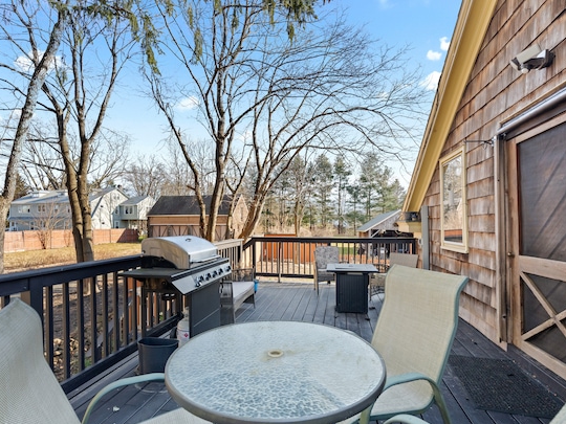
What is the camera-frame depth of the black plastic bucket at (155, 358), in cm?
262.5
